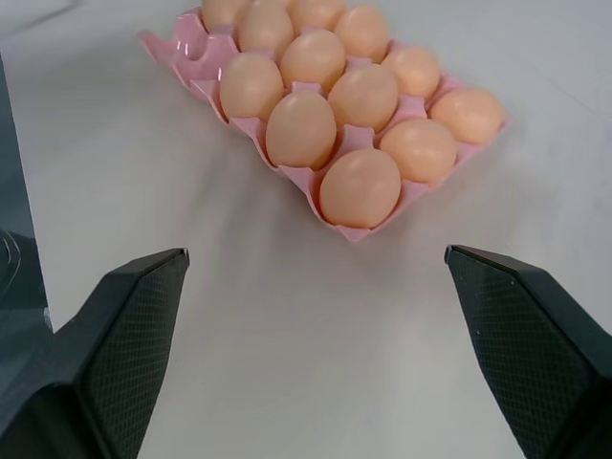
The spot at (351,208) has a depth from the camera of 18.8 cm.
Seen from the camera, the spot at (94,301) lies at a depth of 6.6 cm.
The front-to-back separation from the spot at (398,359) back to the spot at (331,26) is 10.5 cm.
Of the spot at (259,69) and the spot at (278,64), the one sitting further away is the spot at (278,64).
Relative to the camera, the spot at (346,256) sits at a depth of 20.8 cm.
